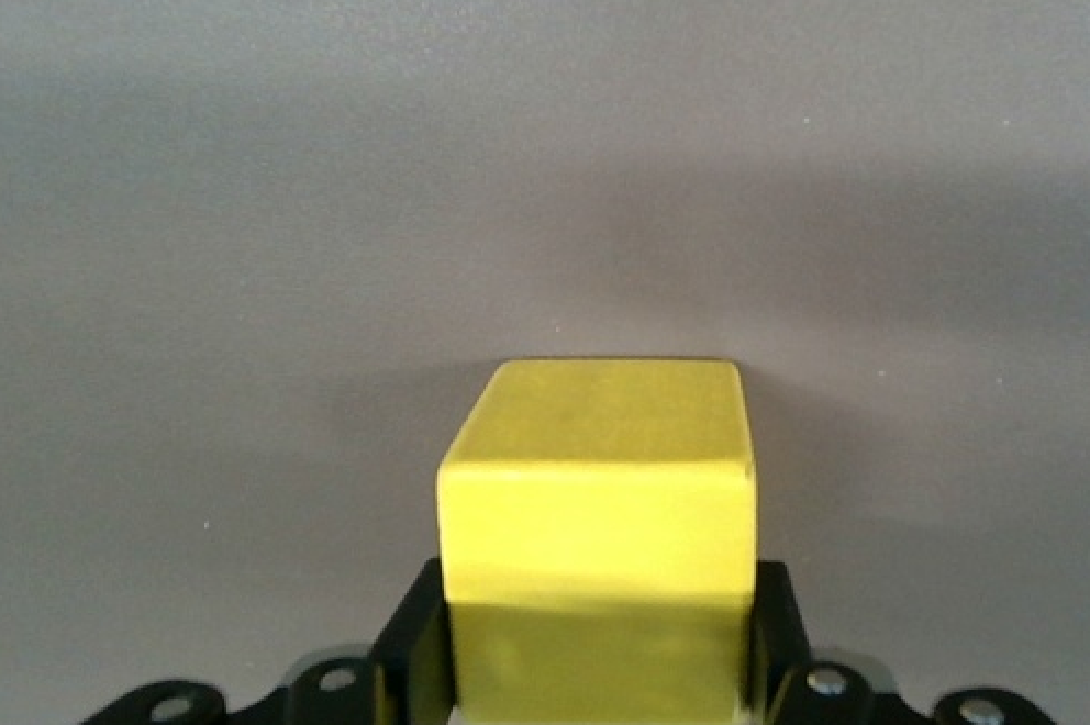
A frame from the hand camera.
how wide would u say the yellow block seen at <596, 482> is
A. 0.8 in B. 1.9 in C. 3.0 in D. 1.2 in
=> B
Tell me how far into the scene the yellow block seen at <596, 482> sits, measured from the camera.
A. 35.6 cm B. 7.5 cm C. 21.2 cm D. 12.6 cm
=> D
